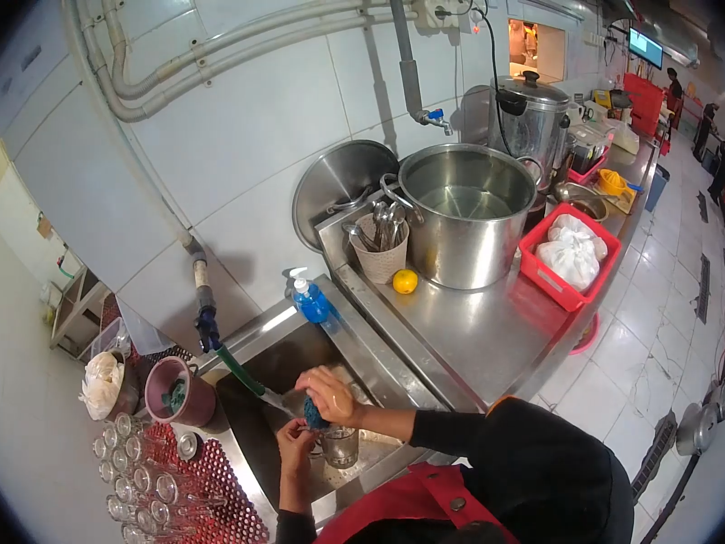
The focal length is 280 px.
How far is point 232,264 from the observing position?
2.018 ft

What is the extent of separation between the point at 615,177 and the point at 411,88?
0.965 metres

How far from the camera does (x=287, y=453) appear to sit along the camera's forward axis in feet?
1.276

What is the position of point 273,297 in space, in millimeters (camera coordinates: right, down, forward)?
(-246, 68, 742)

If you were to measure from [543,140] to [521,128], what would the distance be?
68 mm

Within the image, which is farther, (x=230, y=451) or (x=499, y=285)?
(x=499, y=285)

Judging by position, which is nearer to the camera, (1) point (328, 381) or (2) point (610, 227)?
(1) point (328, 381)

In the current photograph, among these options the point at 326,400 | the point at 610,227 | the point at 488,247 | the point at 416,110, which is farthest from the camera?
the point at 610,227

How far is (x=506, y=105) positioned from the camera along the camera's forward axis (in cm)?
53.6

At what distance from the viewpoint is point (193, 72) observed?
314 mm

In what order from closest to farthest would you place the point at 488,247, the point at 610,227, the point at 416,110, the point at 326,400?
1. the point at 326,400
2. the point at 416,110
3. the point at 488,247
4. the point at 610,227

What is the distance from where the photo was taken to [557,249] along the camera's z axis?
0.578 meters

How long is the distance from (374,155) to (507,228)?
36.1cm

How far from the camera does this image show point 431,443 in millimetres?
368

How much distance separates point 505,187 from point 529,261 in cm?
25.1

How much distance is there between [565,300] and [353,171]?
2.022ft

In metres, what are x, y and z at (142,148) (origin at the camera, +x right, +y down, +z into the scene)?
(-0.390, -0.217, 0.342)

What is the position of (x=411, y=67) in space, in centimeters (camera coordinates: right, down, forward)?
(8.9, -38.5, 41.8)

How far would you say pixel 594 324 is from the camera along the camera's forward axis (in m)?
1.003

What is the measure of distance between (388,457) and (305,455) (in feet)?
0.623

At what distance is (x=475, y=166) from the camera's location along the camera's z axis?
3.024ft

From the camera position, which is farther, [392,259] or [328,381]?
[392,259]

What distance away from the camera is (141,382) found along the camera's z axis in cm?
65.0
